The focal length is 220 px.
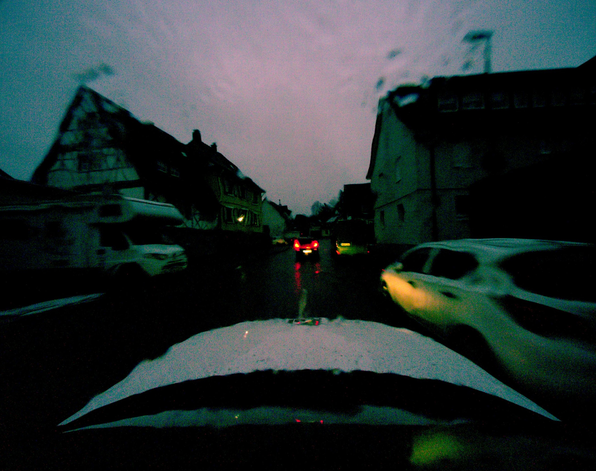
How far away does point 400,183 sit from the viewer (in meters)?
12.9

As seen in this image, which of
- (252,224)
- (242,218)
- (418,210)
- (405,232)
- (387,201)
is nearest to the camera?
(418,210)

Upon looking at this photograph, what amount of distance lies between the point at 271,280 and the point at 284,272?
1775 mm

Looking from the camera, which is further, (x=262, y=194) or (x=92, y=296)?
(x=262, y=194)

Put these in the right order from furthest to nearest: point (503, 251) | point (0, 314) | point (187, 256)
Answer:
point (187, 256), point (0, 314), point (503, 251)

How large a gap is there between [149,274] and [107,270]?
134 centimetres

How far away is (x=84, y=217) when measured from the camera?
23.1ft

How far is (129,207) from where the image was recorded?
6.87 metres

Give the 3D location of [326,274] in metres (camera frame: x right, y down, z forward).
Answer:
(0.97, 1.56, 8.89)

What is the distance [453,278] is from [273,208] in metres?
45.8

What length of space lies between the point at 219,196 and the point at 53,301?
1573cm

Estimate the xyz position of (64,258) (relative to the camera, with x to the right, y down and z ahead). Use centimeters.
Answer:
(-756, 77, 708)

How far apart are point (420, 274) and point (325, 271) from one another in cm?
641

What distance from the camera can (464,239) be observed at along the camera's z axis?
3000 millimetres

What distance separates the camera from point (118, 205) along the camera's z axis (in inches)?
271

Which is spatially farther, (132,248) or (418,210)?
(418,210)

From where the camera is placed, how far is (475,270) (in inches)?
90.5

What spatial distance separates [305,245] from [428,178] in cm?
795

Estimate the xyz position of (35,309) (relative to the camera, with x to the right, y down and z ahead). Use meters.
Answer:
(-5.91, 1.64, 4.93)

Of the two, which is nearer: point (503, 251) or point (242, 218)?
point (503, 251)

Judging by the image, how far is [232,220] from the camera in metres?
22.8

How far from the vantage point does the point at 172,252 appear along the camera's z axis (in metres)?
7.81

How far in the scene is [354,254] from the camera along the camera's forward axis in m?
12.8
